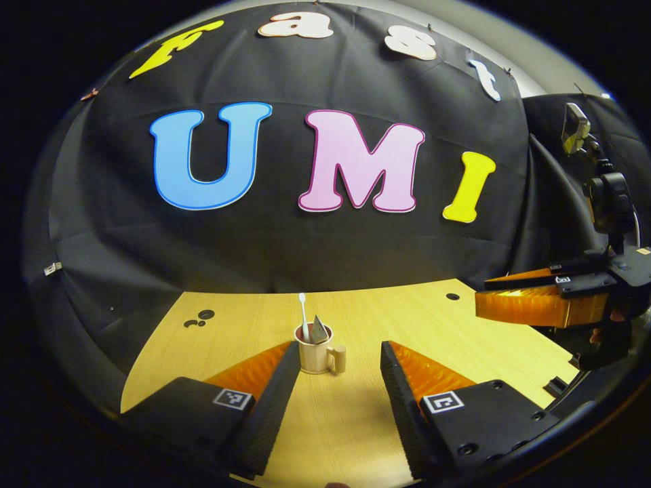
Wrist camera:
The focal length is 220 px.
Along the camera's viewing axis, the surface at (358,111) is 47.7 centimeters out.
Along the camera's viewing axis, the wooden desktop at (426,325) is 53.9 centimeters out.
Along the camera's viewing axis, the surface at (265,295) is 70.2 centimeters out.
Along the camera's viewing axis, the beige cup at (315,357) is 35.8 centimeters out.
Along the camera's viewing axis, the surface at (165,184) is 43.8 centimeters out.
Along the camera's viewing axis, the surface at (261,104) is 42.2 centimeters out.
